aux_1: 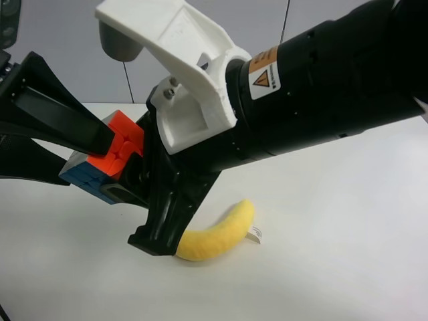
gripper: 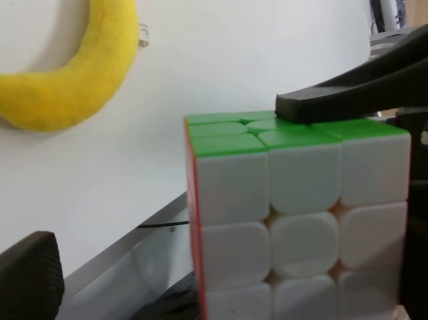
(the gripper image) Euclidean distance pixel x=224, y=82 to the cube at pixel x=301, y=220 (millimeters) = 427
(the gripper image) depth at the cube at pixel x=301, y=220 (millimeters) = 109
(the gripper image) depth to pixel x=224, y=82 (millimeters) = 520
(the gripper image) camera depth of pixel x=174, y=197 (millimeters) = 464
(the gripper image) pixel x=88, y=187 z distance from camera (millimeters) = 388
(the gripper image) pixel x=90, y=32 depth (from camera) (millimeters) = 354
